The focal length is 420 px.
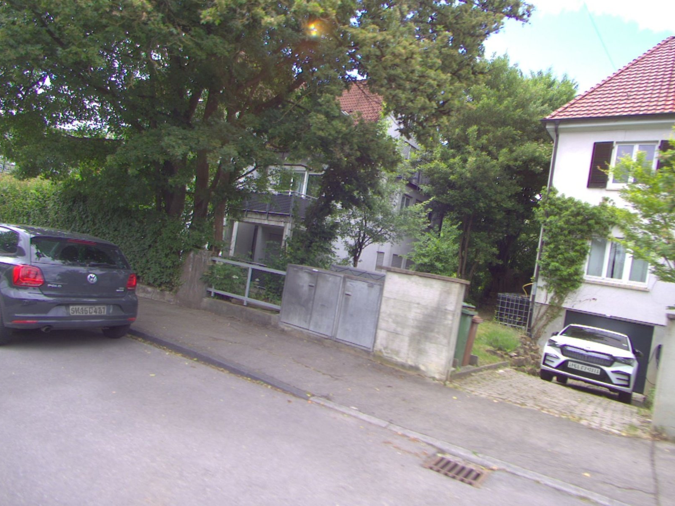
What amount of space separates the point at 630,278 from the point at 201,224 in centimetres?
1283

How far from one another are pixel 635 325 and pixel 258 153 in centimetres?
1244

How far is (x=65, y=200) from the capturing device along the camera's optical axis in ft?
38.2

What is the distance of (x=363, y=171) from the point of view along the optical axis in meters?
10.8

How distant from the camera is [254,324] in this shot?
26.4ft

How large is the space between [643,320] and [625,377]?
5.46 meters

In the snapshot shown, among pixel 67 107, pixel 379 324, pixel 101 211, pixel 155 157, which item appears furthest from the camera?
pixel 67 107

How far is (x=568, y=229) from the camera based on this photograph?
44.8ft

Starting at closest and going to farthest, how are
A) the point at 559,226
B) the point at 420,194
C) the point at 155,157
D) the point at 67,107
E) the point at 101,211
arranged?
1. the point at 155,157
2. the point at 101,211
3. the point at 67,107
4. the point at 559,226
5. the point at 420,194

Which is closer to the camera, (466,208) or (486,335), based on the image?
(486,335)

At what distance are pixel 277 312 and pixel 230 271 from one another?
1.28 meters

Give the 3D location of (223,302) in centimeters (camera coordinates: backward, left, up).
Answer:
(-878, 235, -99)

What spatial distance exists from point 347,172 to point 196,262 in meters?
3.90

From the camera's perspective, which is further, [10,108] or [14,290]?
[10,108]

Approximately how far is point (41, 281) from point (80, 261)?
449 mm

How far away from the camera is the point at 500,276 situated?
2376 cm

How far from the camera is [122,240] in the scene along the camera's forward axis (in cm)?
1013

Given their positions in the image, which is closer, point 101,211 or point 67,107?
point 101,211

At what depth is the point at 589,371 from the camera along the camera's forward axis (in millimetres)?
8423

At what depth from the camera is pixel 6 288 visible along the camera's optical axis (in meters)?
5.06

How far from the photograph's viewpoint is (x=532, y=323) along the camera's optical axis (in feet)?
46.5

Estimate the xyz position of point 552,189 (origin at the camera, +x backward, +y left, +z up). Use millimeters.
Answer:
(-14147, -7487, 2107)

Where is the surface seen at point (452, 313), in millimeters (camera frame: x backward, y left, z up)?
(-5895, -1663, -846)
